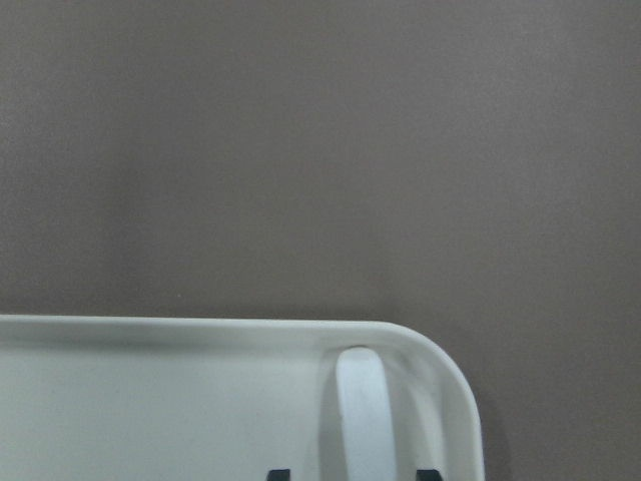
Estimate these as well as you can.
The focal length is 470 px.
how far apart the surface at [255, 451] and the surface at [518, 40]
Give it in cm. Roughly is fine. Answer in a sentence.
The distance of the surface at [255, 451] from the surface at [518, 40] is about 22 centimetres.
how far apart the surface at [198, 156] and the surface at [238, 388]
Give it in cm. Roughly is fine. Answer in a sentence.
The distance of the surface at [198, 156] from the surface at [238, 388] is about 10 centimetres.
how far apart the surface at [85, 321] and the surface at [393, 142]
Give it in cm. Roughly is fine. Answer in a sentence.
The distance of the surface at [85, 321] from the surface at [393, 142] is about 15 centimetres.
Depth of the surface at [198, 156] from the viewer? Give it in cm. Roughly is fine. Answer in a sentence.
Relative to the camera, the surface at [198, 156] sits at a depth of 21 centimetres.
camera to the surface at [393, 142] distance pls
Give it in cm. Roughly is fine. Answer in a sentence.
The surface at [393, 142] appears at a camera distance of 21 centimetres.
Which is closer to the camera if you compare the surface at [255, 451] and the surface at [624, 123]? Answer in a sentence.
Looking at the surface at [255, 451] and the surface at [624, 123], what sits nearer the lens is the surface at [255, 451].
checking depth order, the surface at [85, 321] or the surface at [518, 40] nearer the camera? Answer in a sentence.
Comparing the surface at [85, 321] with the surface at [518, 40], the nearer to the camera is the surface at [85, 321].
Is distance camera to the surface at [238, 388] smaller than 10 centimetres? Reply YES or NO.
NO
